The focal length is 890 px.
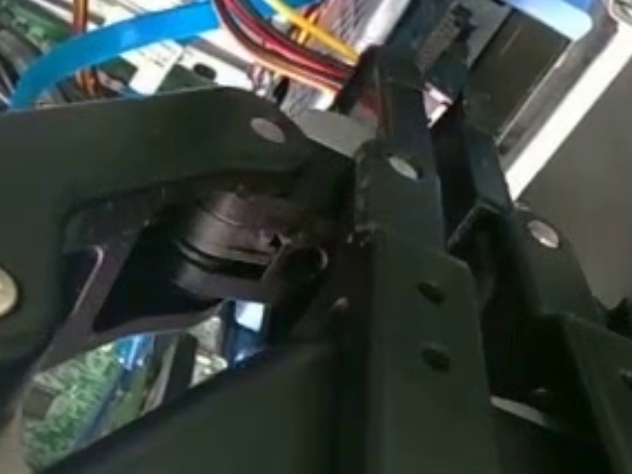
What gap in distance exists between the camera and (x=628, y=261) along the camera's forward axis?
217 millimetres

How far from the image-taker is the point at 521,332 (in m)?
0.108

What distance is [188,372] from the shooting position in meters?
0.351

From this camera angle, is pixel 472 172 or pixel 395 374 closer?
pixel 395 374

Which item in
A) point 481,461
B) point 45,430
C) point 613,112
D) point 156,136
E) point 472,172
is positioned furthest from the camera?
point 45,430

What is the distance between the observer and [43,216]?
80mm

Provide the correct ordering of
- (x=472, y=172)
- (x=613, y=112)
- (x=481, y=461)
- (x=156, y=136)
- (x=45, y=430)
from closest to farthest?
(x=481, y=461)
(x=156, y=136)
(x=472, y=172)
(x=613, y=112)
(x=45, y=430)

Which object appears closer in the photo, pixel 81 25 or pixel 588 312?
pixel 588 312

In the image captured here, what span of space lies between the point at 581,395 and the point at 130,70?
0.215 metres

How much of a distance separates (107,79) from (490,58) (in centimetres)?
15.5

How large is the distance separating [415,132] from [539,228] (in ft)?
0.074

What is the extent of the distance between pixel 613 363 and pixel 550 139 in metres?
0.081

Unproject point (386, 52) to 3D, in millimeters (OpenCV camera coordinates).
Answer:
(12, -31, 148)

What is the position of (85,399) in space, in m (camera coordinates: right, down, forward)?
(-0.107, 0.075, 0.423)

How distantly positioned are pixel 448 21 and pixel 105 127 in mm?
83

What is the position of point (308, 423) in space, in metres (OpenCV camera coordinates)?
(-0.001, 0.016, 0.078)

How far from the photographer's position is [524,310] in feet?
0.360

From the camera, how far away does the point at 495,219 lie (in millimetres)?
125

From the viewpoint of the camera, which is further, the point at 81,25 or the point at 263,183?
the point at 81,25

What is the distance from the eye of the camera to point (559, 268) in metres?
0.119

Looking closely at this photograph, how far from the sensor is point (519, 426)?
91mm

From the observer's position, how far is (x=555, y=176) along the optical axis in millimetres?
295
